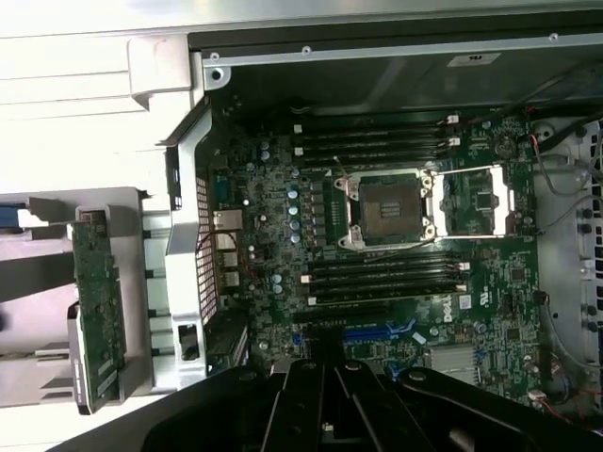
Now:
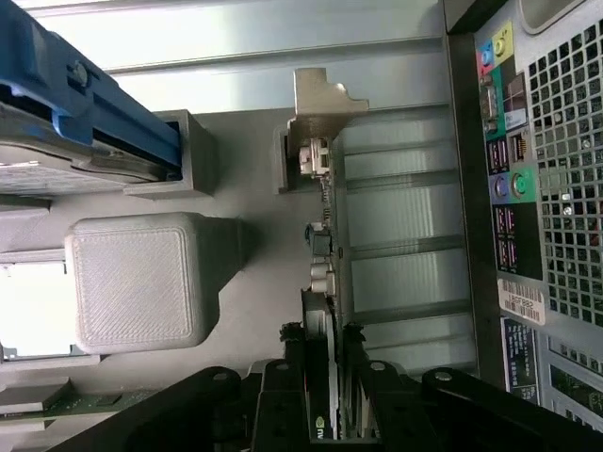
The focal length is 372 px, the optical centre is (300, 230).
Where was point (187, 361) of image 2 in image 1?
[43, 335]
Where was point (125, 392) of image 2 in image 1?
[8, 353]
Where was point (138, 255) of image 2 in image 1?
out of view
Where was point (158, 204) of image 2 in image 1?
[28, 243]
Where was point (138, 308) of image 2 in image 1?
out of view
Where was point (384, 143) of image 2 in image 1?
[166, 209]
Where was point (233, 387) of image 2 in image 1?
on the gripper
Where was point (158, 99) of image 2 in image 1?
[33, 179]
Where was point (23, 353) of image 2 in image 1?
out of view
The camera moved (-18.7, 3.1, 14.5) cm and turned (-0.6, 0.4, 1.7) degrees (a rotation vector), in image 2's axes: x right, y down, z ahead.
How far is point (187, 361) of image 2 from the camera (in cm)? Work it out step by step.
Same point in image 1: (43, 335)
Lens distortion: small
With the camera's turn undone = (43, 335) rotated by (0.6, -0.4, -1.7) degrees = (43, 339)
Disparity in x = 43 - 187 = -144 px
Pixels from centre = 43 - 300 = -257 px
Depth = (focal length × move right - pixels from centre × move ahead) / disparity = (372 × (-18.7) - (-257) × 14.5) / (-144) = (-6956.4 - (-3726.5)) / (-144) = -3229.9 / (-144) = 22.4 cm
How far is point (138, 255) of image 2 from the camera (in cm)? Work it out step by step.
Same point in image 1: out of view, so can't triangulate
Estimated depth ≈ 7.4 cm
